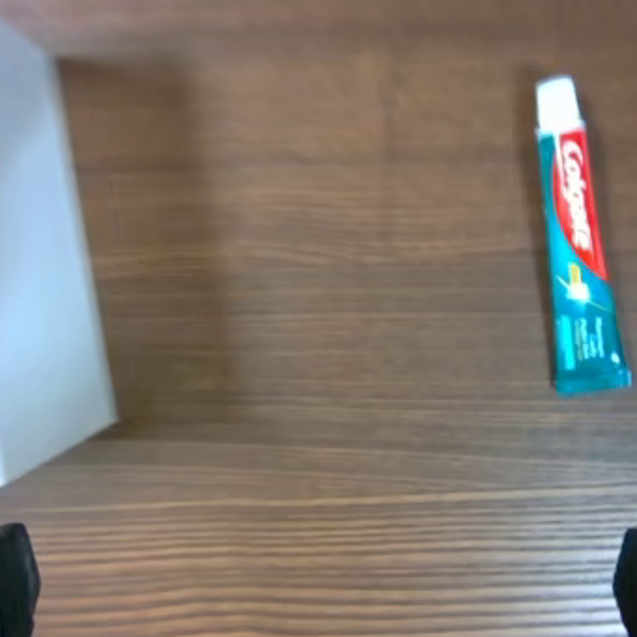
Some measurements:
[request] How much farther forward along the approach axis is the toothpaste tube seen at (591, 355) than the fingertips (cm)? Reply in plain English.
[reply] Looking down the gripper's axis, the fingertips are behind the toothpaste tube seen at (591, 355) by 18.7 centimetres.
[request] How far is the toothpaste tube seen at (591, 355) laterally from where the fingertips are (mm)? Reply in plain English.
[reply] The lateral move that lines the hand up with the toothpaste tube seen at (591, 355) is 118 millimetres right.
